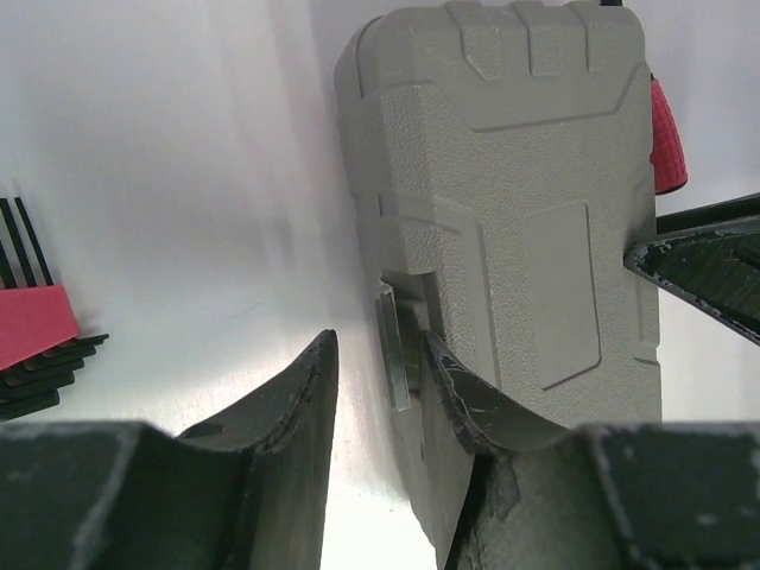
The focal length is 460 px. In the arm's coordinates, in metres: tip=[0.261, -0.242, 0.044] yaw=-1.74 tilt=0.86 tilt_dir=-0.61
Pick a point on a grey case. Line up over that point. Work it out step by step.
Grey case: at (494, 125)
Where the gripper would land: (337, 323)
Gap right in the picture ≈ 0.045 m
Gap up in the picture ≈ 0.072 m
Picture right, in the arm's axes = (cos(yaw), sin(yaw)) = (cos(-1.74), sin(-1.74)) = (-0.168, -0.986)
Picture up, in the arm's axes = (-sin(yaw), cos(yaw)) = (0.986, -0.168)
Move = gap right · picture right + gap up · picture up = 0.045 · (-0.168, -0.986) + 0.072 · (0.986, -0.168) = (0.063, -0.056) m
Target = tip + move = (0.261, -0.242) + (0.063, -0.056) = (0.324, -0.298) m
Length of the move = √(0.063² + (-0.056)²) = 0.084 m
Lined up already (within 0.02 m)? 0.084 ≥ 0.02, so no
